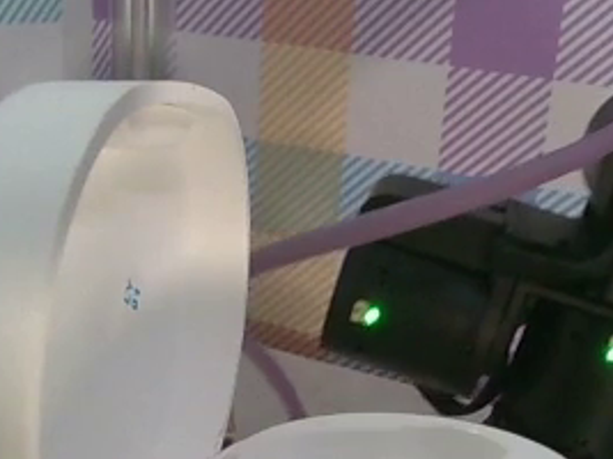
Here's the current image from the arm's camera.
Say whether the surface at (396,235) is located less than 80 cm from the camera that shot this. Reply YES or NO.
YES
Okay, the surface at (10,356) versus the surface at (313,402): which one's closer to the camera? Tell me briefly.
Should be the surface at (10,356).
What's the z-distance of the surface at (58,26) from the camera (centimetres)? Tell me briefly.
The camera is 79.0 cm from the surface at (58,26).
From where the camera stands, is the surface at (313,170) or the surface at (377,226) closer? Tell me briefly.
Looks like the surface at (377,226).
From the camera, how far is the surface at (235,19) (centimetres)? Tell me briefly.
It's 82.5 cm away.
What's the spatial distance between the surface at (10,356) and the surface at (313,402) (centimetres)? Tell me briefly.
About 63.0 cm.
What is the Euclidean distance between the surface at (235,19) and the surface at (313,170) (centimetres)? Tell me briefly.
About 15.2 cm apart.
